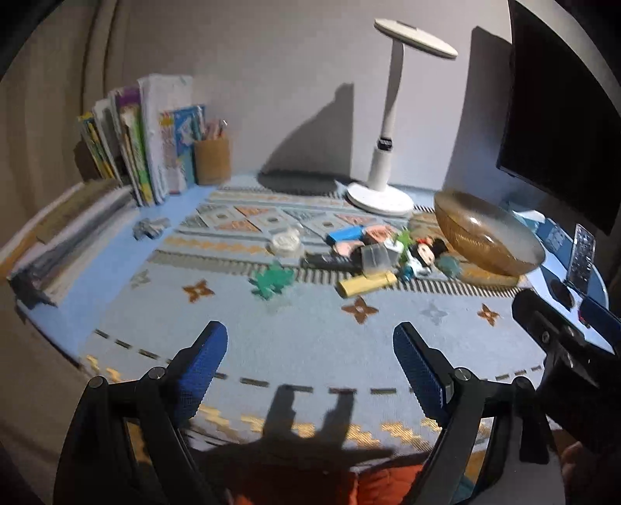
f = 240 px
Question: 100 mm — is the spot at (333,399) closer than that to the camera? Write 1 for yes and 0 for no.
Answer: 0

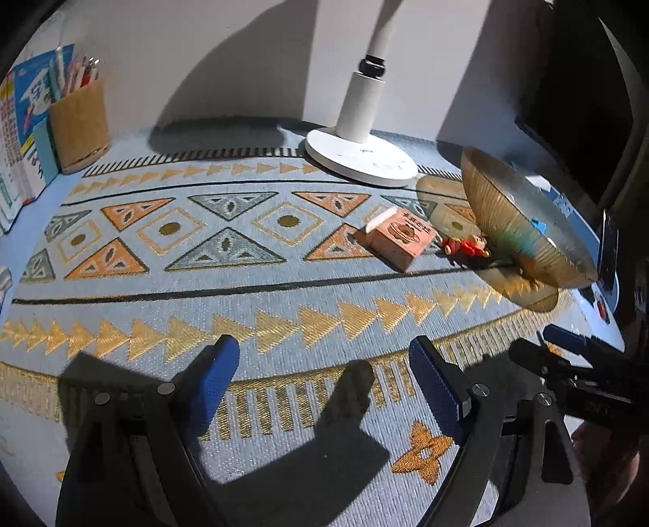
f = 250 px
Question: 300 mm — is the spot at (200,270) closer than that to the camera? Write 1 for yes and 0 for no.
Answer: 1

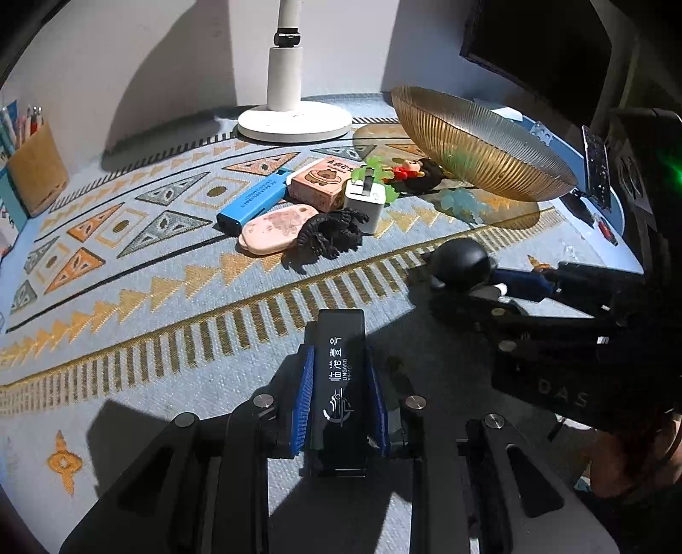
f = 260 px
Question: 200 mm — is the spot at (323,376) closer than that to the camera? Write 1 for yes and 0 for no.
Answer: 1

